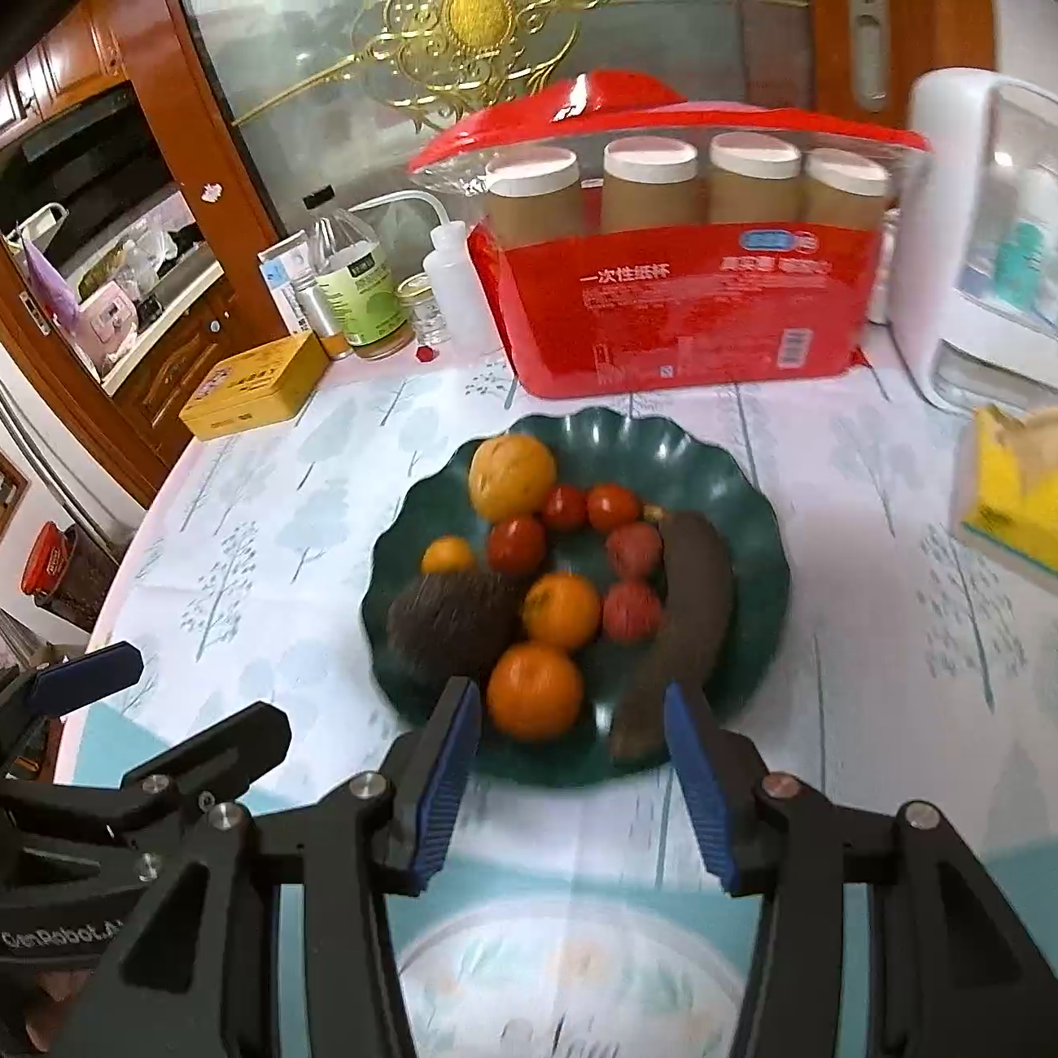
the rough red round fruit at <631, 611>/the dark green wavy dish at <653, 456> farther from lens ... The dark green wavy dish.
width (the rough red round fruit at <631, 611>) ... 1 inch.
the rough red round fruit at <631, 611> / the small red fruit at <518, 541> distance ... 3 inches.
